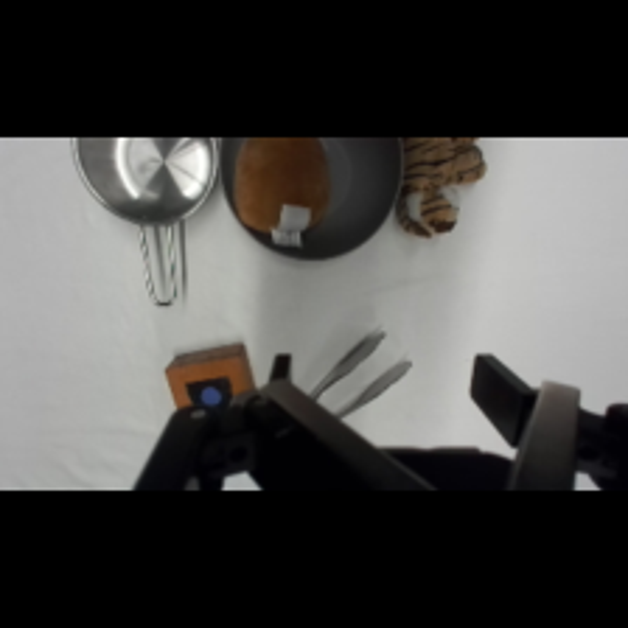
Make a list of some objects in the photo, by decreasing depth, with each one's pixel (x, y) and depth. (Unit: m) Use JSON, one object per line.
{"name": "metal tongs", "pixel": [368, 346], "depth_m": 0.438}
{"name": "orange box", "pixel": [231, 363], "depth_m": 0.398}
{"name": "black pan", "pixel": [365, 172], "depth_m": 0.375}
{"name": "stainless steel pan", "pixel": [141, 180], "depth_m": 0.373}
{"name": "brown plush toy", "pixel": [433, 164], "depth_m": 0.337}
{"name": "brown plush toy", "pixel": [273, 175], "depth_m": 0.300}

